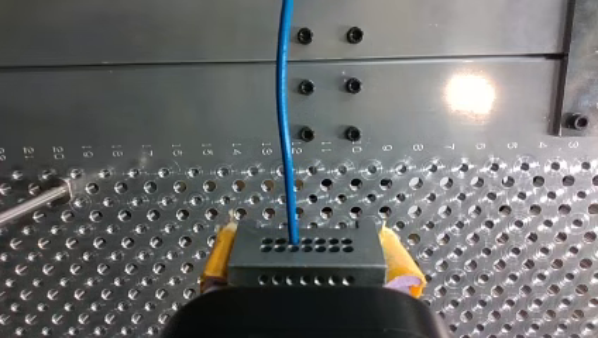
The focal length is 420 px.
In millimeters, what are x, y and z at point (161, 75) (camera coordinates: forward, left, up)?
(272, 89, 67)

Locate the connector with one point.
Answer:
(303, 254)

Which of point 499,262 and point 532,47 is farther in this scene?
point 499,262

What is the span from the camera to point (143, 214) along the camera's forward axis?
295 millimetres

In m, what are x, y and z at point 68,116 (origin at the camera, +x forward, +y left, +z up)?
(0.279, 0.152, 0.042)

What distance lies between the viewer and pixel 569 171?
0.282m

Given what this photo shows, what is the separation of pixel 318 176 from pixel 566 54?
17.1 cm

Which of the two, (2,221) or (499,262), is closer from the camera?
(2,221)

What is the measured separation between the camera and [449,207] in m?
0.291

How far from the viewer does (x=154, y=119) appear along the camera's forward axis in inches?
10.98

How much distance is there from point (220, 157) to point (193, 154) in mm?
18

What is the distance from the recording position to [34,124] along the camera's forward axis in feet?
0.923

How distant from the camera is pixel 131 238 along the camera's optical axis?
0.300 meters

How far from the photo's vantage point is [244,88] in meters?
0.273

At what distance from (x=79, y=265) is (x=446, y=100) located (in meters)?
0.277

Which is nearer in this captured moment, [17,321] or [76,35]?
[76,35]

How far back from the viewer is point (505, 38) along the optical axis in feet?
0.860

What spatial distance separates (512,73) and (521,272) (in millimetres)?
138

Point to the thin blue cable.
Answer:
(284, 106)
